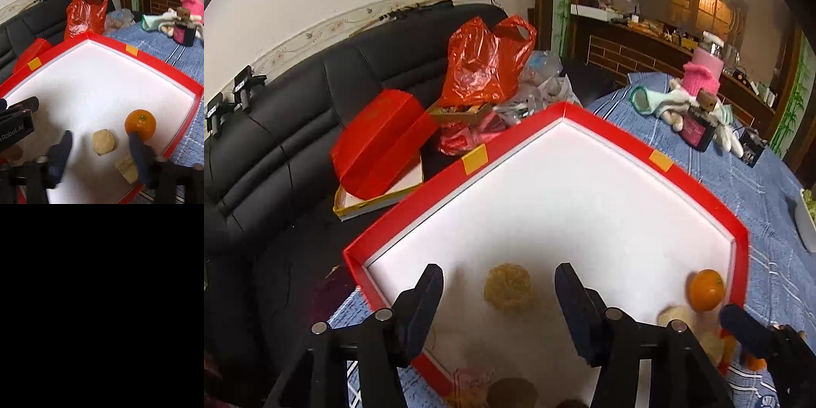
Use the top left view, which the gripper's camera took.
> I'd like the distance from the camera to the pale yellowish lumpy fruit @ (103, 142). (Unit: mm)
around 130 millimetres
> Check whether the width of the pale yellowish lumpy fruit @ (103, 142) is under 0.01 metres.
no
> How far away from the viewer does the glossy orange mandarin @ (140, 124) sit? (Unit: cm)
around 12.5 centimetres
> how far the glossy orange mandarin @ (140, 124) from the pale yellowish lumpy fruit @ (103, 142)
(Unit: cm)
around 4.1 centimetres
